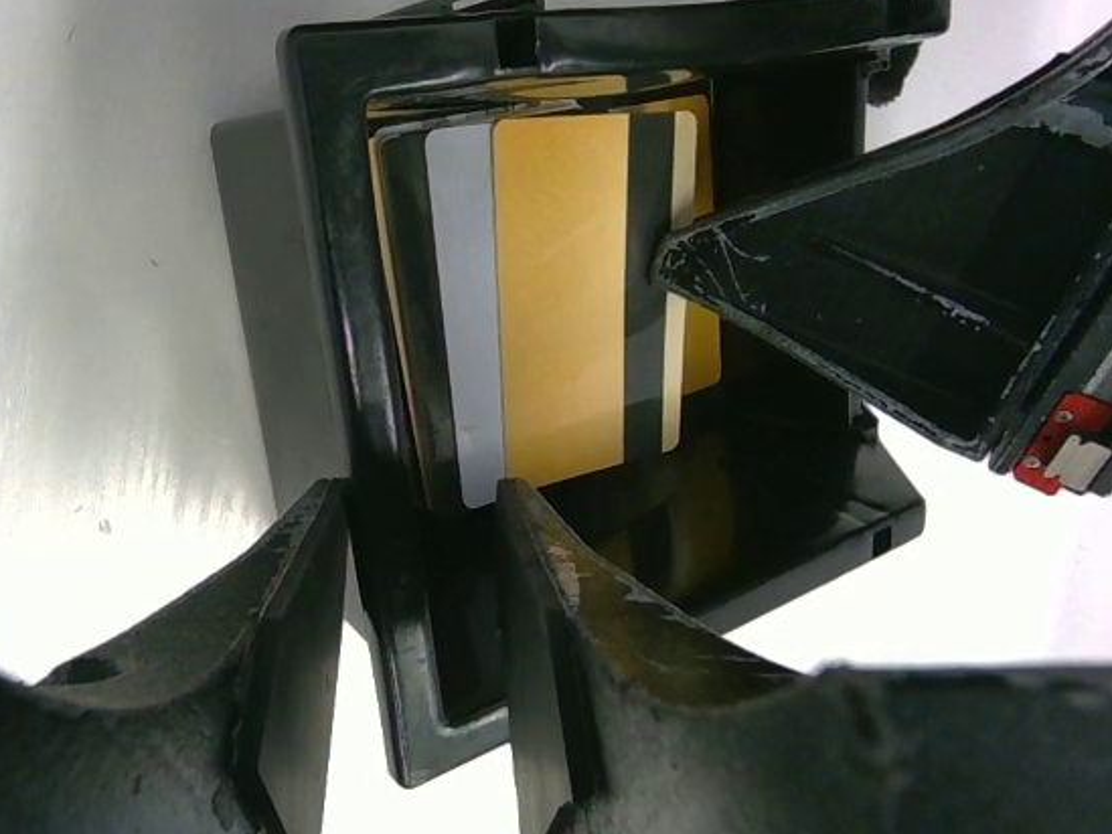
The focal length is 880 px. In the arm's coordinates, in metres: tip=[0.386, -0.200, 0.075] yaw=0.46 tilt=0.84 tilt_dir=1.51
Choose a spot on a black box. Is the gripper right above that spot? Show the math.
Black box: at (319, 262)
Where the gripper would land: (286, 420)
Offset right in the image ≈ -0.023 m (measured parallel to the ground, though from here the point appears right of the landing spot)
Offset up in the image ≈ 0.040 m
Image right, in the arm's axes = (cos(yaw), sin(yaw)) = (cos(0.46), sin(0.46)) = (0.896, 0.444)
Image up, in the arm's axes = (-sin(yaw), cos(yaw)) = (-0.444, 0.896)
Move = offset right * image right + offset up * image up = -0.023 * (0.896, 0.444) + 0.040 * (-0.444, 0.896) = (-0.038, 0.026) m
New position = tip + move = (0.386, -0.200) + (-0.038, 0.026) = (0.348, -0.174) m
Length of the move = sqrt((-0.038)^2 + 0.026^2) = 0.046 m
Lined up (within 0.02 m)? 0.046 >= 0.02, so no
